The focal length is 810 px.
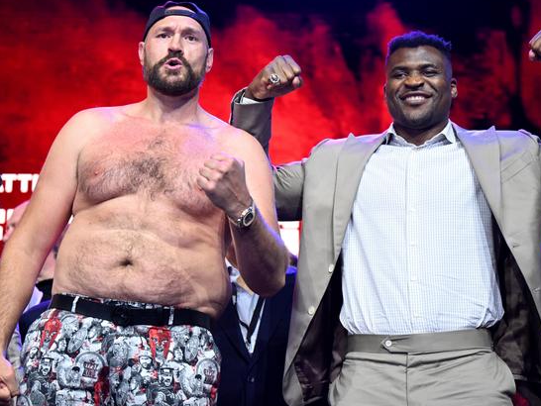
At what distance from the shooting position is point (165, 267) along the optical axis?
2.10m

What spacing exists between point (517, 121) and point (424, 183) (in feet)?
10.2

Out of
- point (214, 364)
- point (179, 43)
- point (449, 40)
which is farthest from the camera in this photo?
point (449, 40)

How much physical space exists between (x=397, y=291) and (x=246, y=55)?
3.45 meters

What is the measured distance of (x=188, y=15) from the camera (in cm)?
253

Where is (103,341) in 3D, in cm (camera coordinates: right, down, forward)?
(-42, 35, 201)

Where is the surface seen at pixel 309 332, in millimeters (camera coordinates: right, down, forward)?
(116, 383, 2395)

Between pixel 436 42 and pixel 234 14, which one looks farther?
pixel 234 14

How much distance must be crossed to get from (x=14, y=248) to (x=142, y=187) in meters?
0.40

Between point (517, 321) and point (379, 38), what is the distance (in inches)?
130

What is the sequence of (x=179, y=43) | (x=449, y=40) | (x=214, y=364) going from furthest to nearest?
(x=449, y=40), (x=179, y=43), (x=214, y=364)

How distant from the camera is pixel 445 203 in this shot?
7.89ft

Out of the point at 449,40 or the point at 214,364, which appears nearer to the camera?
the point at 214,364

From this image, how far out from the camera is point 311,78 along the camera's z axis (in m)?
5.44

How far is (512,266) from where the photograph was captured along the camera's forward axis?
2363 millimetres

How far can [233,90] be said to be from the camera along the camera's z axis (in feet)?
18.0

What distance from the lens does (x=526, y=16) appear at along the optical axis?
5.33 metres

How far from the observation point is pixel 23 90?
5.49m

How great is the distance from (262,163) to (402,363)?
693 mm

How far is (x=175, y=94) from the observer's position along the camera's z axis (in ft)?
7.90

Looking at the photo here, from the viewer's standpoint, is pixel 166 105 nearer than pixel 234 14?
Yes

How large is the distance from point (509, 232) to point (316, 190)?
1.93 feet

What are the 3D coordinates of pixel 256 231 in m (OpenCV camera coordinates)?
(-0.04, 0.07, 2.04)
